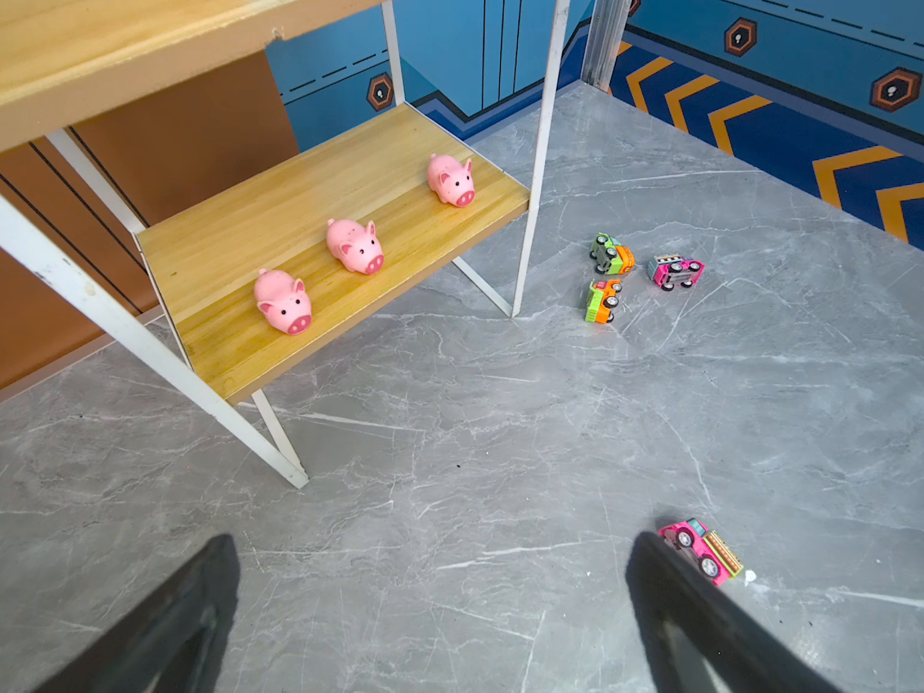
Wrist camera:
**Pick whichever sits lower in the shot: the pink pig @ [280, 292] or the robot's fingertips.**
the robot's fingertips

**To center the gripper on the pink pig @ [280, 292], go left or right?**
left

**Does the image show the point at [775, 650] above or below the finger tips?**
below

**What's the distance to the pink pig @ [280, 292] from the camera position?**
27.1 cm

